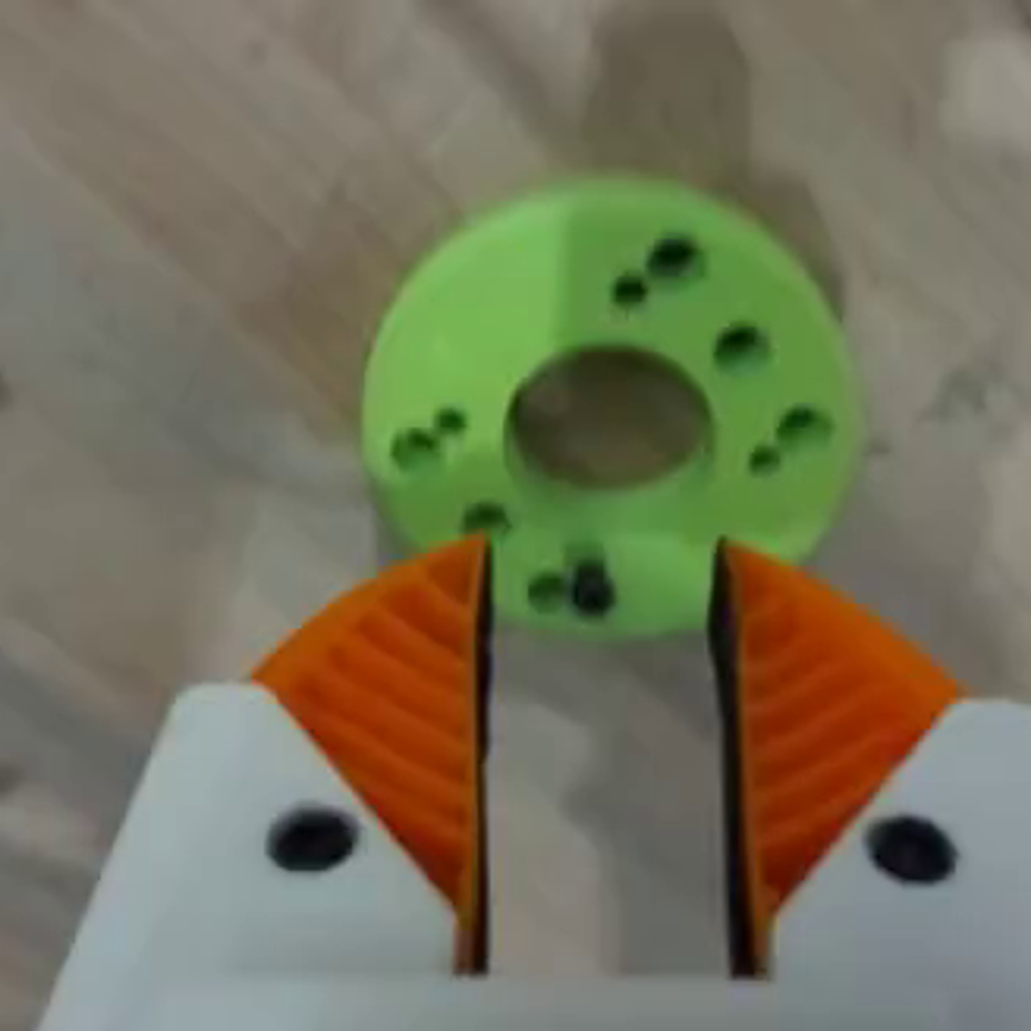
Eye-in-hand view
gripper aperture needed for the disc at (x=488, y=350), in cm?
=> 8.9 cm
what is distance of the small dark screw at (x=586, y=589) to the camera
In cm, please.
=> 22.1 cm
